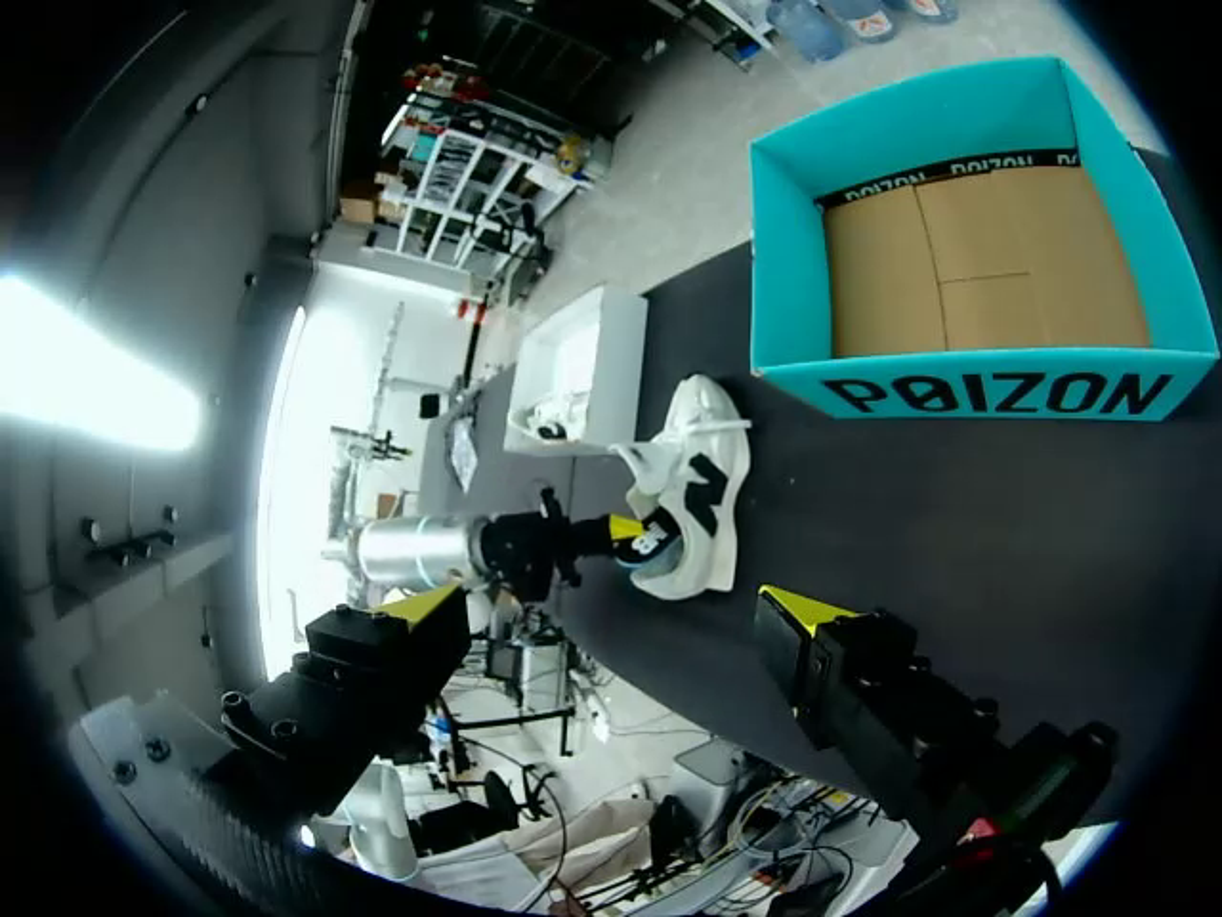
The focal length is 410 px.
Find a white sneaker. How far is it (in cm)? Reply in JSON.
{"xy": [690, 469], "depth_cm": 46.4}
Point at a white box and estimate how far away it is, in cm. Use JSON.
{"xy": [604, 342], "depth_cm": 66.1}
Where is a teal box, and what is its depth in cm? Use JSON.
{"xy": [829, 142], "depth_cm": 29.1}
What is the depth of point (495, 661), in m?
1.896
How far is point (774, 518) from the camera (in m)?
0.444
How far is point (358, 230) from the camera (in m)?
3.923
